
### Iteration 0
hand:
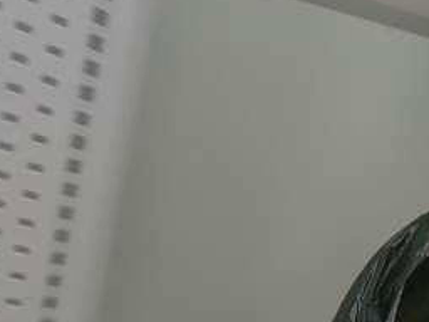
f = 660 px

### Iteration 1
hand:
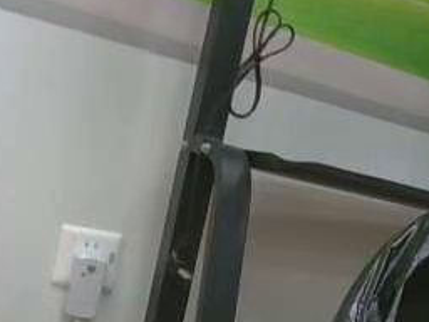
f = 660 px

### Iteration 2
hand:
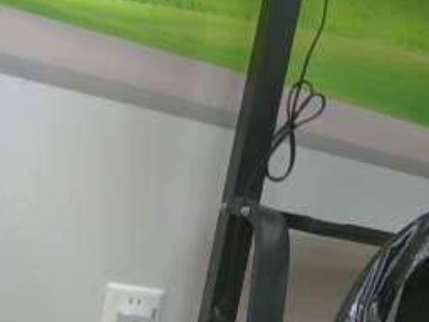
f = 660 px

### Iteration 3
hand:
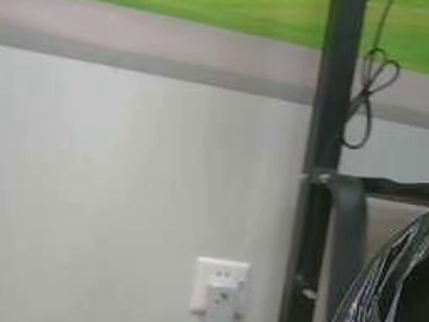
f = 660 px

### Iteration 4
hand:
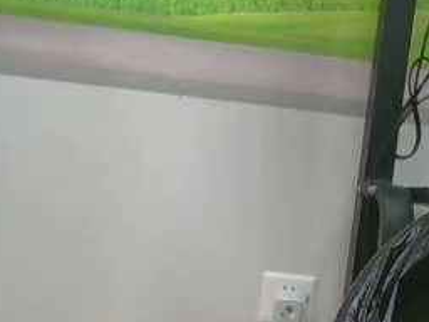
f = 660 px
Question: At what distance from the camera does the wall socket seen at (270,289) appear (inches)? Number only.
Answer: 40.2

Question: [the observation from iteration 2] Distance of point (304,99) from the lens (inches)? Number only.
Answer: 41.6

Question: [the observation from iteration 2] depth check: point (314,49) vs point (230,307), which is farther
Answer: point (314,49)

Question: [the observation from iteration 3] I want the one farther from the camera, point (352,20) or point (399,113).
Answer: point (399,113)

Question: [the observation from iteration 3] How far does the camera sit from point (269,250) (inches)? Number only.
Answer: 40.6

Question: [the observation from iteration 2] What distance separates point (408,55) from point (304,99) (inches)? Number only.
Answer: 8.2

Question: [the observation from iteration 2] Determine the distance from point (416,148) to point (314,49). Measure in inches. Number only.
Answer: 9.8

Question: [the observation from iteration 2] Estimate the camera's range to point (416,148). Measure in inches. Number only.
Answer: 44.3

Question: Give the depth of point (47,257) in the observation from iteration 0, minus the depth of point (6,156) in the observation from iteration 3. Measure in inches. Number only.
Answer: -22.8

